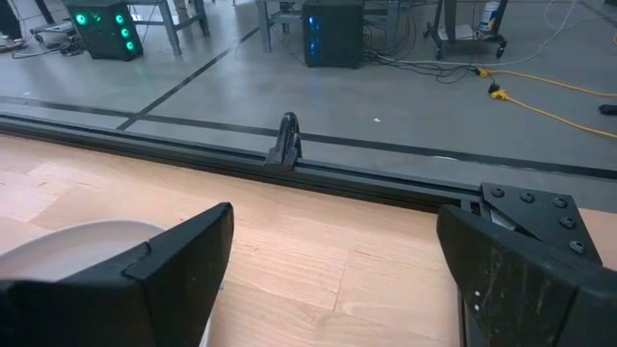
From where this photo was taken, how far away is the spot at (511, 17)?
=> Depth: 2.890 m.
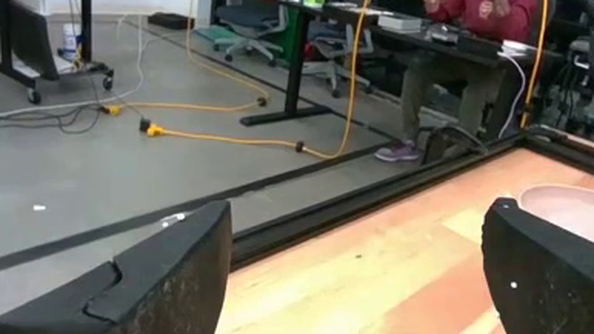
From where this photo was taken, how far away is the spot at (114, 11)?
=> Depth: 3.878 m.
